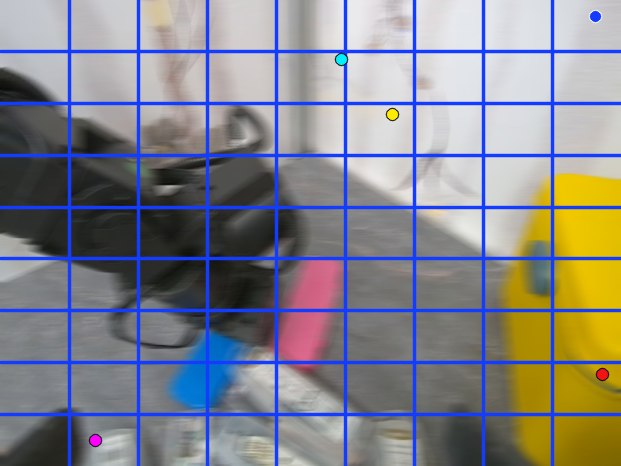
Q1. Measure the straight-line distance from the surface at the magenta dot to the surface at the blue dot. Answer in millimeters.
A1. 612

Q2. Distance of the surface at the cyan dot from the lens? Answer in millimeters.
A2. 658

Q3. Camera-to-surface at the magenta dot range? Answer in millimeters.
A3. 311

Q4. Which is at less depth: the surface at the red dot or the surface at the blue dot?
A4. surface at the red dot

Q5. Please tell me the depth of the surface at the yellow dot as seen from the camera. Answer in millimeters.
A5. 624

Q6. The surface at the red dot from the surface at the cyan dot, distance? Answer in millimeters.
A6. 558

